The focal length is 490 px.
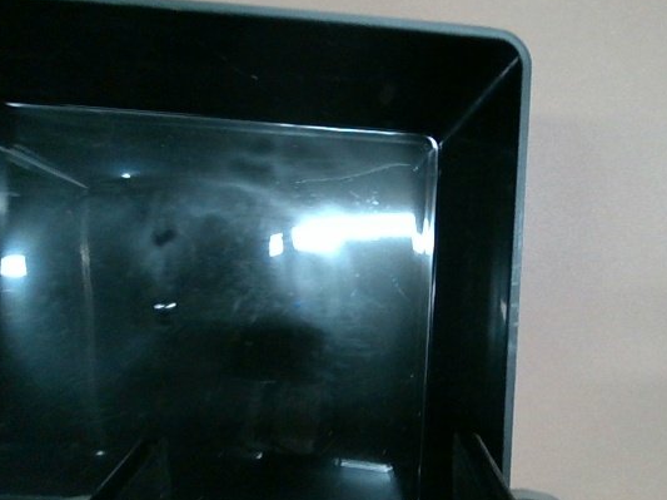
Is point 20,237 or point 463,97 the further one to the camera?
point 20,237

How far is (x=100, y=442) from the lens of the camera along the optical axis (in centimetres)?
26.2

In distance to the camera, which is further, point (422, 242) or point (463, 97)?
point (422, 242)

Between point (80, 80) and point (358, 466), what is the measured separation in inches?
9.63

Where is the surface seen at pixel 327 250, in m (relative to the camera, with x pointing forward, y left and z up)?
(0.270, 0.003, 0.000)

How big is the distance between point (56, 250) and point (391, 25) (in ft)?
0.694

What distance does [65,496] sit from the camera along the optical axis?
259 millimetres

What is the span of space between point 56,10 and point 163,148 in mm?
99

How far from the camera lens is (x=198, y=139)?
0.272 meters

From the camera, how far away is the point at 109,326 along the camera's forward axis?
10.48 inches

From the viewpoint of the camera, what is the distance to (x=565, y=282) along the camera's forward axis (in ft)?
0.893

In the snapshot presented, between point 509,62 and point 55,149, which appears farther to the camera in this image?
point 55,149

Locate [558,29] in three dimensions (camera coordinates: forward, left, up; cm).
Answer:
(28.1, -13.1, 12.8)

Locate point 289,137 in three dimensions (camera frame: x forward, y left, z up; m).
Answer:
(0.274, 0.024, 0.063)

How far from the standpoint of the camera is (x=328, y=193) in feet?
0.892

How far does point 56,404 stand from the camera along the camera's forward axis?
0.864ft

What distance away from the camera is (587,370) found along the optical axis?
0.269 m

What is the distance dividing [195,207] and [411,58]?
14.1 cm

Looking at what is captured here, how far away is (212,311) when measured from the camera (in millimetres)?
268

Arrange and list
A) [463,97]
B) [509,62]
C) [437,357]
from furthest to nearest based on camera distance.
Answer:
[437,357] > [463,97] > [509,62]

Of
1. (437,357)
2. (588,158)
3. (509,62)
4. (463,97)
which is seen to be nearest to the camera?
(509,62)

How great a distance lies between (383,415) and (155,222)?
165mm

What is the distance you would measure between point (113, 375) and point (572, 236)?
0.884 feet
